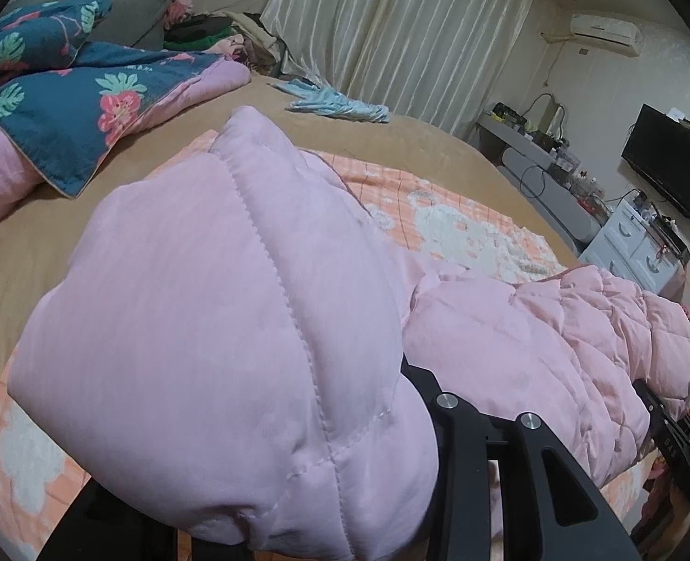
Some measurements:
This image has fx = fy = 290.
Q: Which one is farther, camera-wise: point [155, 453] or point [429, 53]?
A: point [429, 53]
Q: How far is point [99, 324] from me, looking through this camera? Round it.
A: 5 centimetres
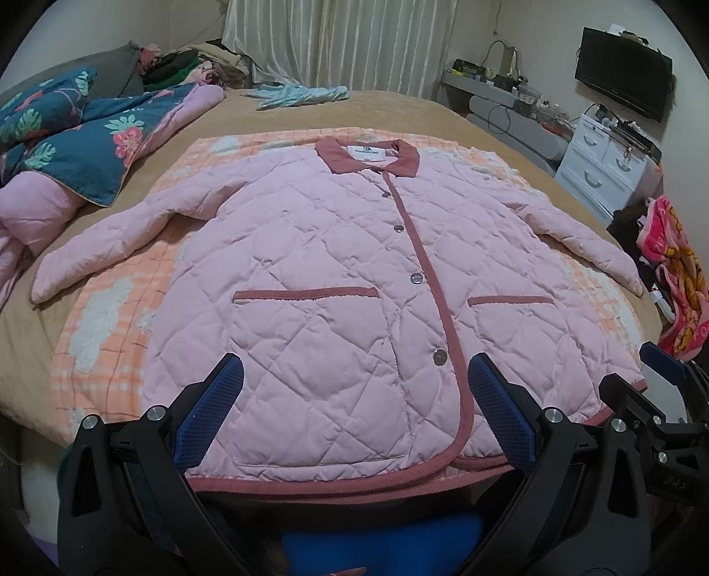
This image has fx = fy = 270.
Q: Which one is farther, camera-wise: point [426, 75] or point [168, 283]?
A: point [426, 75]
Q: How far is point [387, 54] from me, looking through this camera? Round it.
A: 201 centimetres
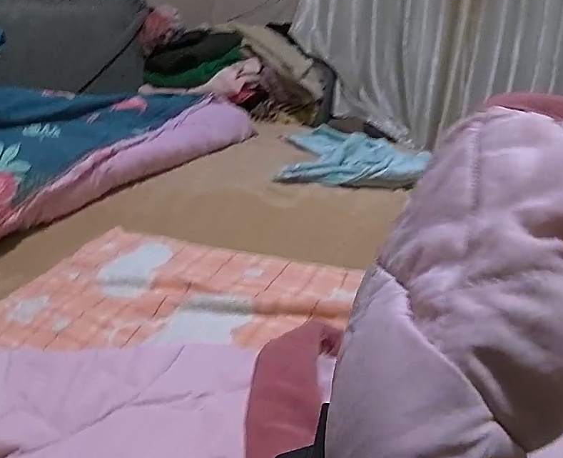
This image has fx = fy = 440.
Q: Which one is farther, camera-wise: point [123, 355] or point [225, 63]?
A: point [225, 63]
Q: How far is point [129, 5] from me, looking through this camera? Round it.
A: 185 centimetres
